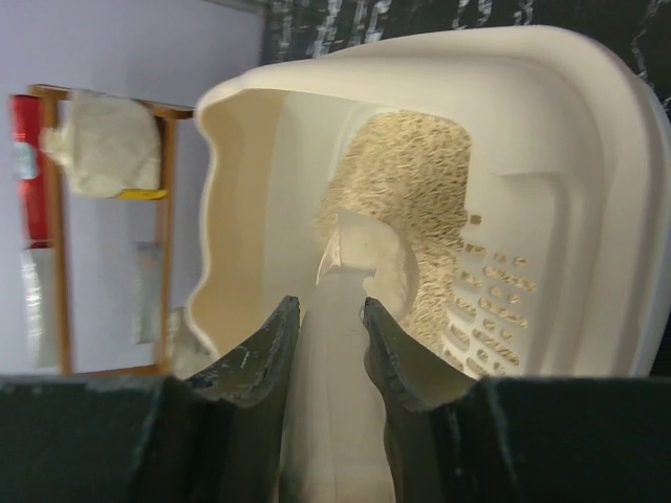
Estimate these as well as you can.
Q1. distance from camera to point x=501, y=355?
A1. 14.6 centimetres

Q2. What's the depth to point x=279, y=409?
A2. 8.7 centimetres

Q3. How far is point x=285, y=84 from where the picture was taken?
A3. 22.3 centimetres

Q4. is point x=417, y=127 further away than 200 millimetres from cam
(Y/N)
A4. Y

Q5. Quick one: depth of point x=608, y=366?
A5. 12.2 centimetres

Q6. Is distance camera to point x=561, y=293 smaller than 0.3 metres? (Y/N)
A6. Y

